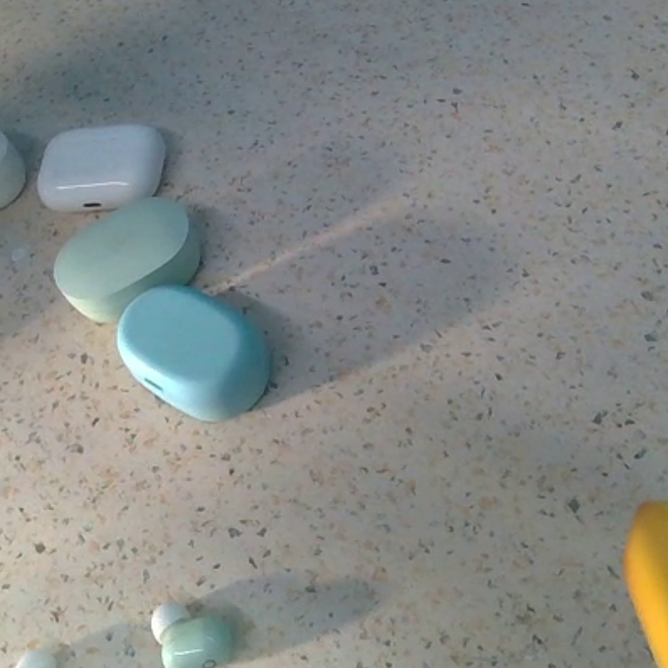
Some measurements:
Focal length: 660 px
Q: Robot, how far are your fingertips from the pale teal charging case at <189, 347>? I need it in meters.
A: 0.145 meters
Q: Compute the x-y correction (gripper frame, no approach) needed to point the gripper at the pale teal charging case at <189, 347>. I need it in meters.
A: left: 0.036 meters and down: 0.047 meters
